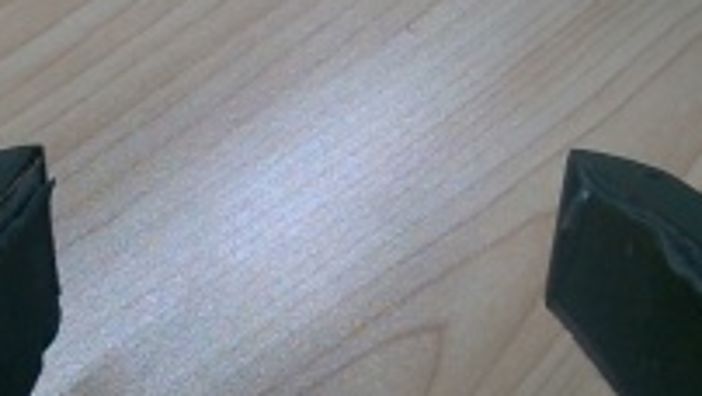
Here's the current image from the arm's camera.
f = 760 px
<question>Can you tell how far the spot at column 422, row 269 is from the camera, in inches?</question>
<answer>around 5.7 in</answer>
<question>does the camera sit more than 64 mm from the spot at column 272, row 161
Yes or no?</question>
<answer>yes</answer>
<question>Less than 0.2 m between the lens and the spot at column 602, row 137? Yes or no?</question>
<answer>yes</answer>
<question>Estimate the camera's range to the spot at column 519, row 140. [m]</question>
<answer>around 0.165 m</answer>
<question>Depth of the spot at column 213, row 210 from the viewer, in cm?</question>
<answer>around 14.3 cm</answer>
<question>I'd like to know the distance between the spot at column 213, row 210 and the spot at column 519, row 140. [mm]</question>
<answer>around 67 mm</answer>
